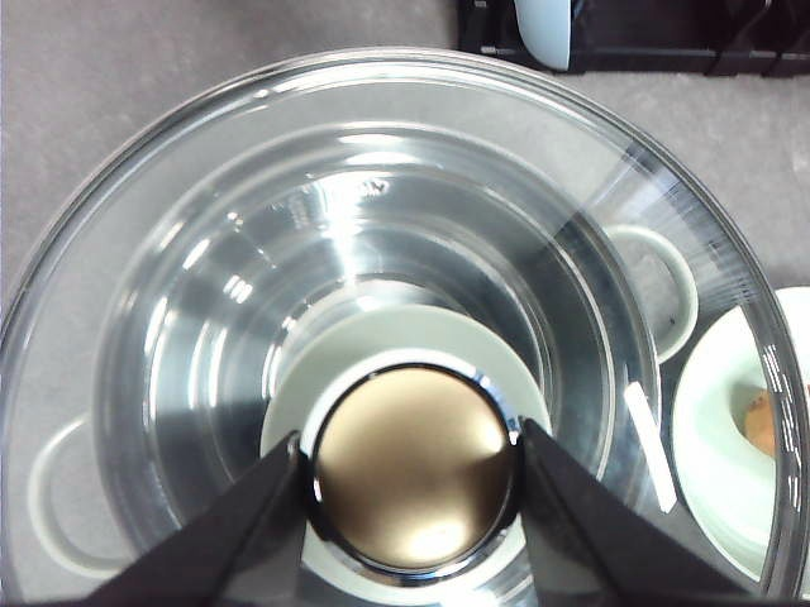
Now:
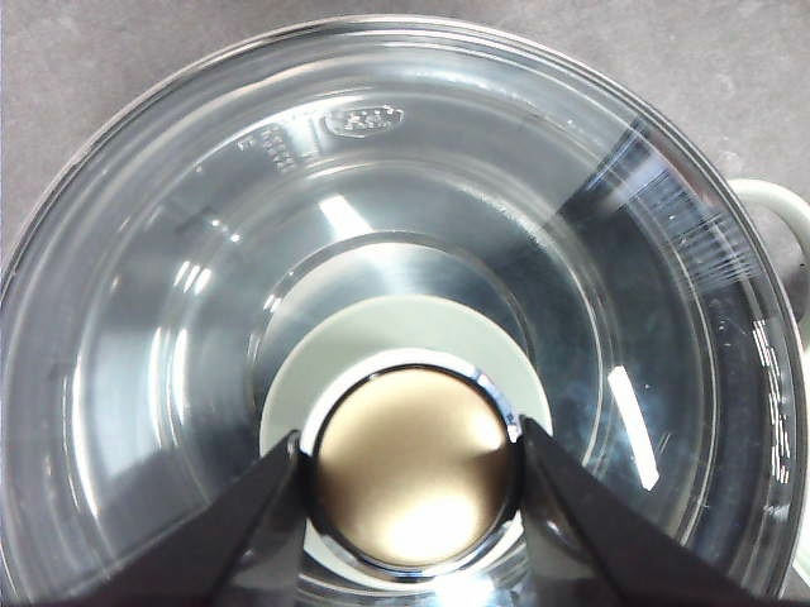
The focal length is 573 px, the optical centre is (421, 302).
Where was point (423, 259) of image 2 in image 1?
[407, 293]
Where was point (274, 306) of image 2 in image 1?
[289, 326]
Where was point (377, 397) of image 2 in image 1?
moved
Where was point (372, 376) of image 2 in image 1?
moved
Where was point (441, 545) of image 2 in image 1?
moved
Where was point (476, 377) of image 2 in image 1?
moved
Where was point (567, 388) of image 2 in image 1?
hidden
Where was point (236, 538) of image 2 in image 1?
on the gripper
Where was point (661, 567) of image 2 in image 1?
on the gripper
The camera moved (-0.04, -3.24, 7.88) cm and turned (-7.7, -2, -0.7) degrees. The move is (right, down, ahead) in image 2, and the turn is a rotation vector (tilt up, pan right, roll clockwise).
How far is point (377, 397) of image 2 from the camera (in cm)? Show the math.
In image 1: it moved, so can't triangulate
Depth by eye ≈ 11.2 cm
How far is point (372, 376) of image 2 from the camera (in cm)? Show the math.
In image 1: it moved, so can't triangulate
Depth by eye ≈ 11.3 cm
